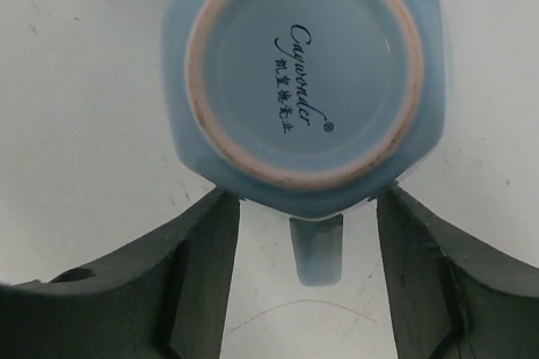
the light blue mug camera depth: 3.5 in
